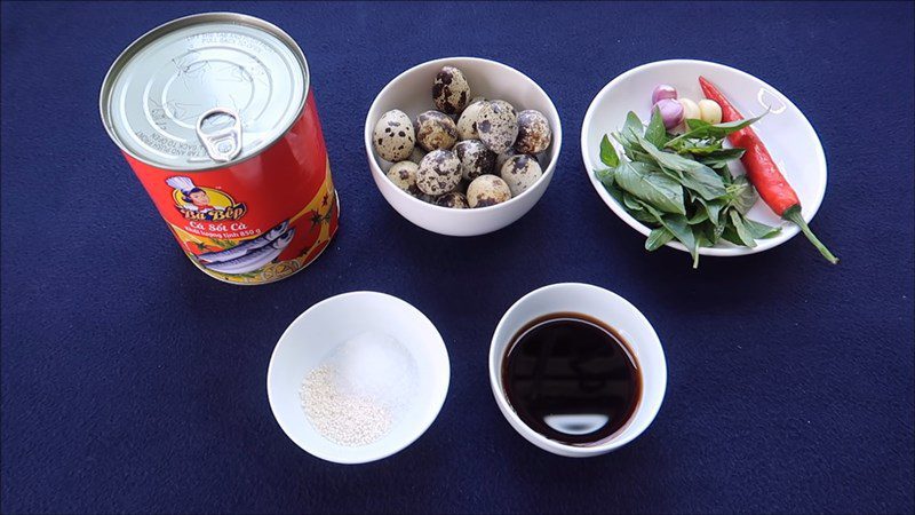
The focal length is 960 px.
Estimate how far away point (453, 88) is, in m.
0.549
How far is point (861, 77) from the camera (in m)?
0.641
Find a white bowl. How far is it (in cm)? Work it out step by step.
Position in the image: (746, 101)
Endpoints: (597, 96), (824, 174)
Size in the image = √((824 - 597)² + (174 - 96)²) = 240 px
True size ≈ 14.7 cm
Distance from the camera = focal length · true size / size in the image = 960 · 14.7 / 240 = 58.8 cm
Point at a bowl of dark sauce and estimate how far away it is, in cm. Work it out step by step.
Position in the image: (577, 370)
Endpoints: (501, 322), (652, 418)
Size in the image = √((652 - 501)² + (418 - 322)²) = 179 px
True size ≈ 9.4 cm
Distance from the camera = focal length · true size / size in the image = 960 · 9.4 / 179 = 50.4 cm
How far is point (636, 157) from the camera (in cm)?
55.4
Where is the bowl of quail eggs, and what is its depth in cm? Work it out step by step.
Position in the image: (463, 144)
Endpoints: (365, 144), (559, 144)
Size in the image = 559 - 365 = 194 px
True size ≈ 10.9 cm
Distance from the camera = focal length · true size / size in the image = 960 · 10.9 / 194 = 53.9 cm
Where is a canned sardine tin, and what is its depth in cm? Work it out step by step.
Position in the image: (225, 143)
Endpoints: (166, 24), (289, 274)
Size in the image = √((289 - 166)² + (274 - 24)²) = 279 px
True size ≈ 13.9 cm
Distance from the camera = focal length · true size / size in the image = 960 · 13.9 / 279 = 47.8 cm
